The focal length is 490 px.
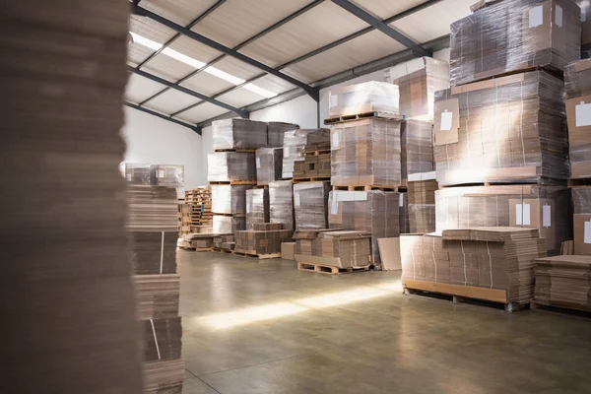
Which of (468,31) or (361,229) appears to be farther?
(361,229)

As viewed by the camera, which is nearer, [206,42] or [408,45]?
[408,45]

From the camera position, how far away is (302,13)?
11.6 m

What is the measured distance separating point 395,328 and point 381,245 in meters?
4.34

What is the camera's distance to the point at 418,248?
20.6 ft

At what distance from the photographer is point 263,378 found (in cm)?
351

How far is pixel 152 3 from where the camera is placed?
13602 millimetres

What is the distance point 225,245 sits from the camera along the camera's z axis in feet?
43.2

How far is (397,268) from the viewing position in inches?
363

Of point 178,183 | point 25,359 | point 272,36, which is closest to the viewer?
point 25,359

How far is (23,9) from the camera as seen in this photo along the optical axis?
648mm

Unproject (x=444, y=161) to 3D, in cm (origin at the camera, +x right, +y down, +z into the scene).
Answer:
(206, -50, 684)

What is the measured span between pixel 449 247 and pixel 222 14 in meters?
9.56

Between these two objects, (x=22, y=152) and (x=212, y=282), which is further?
(x=212, y=282)

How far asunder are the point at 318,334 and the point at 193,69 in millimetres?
14080

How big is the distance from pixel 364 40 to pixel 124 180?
1220 cm

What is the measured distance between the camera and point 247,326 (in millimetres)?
5059

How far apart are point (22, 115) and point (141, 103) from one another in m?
22.7

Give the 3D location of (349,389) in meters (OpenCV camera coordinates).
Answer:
(0.35, 1.26, 3.24)

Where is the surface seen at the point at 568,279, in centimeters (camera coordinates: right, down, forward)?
(281, 85, 508)

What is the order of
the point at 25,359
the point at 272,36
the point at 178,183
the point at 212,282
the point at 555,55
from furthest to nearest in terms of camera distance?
the point at 178,183, the point at 272,36, the point at 212,282, the point at 555,55, the point at 25,359

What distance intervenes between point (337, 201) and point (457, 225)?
318 cm

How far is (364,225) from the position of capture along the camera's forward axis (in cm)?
914
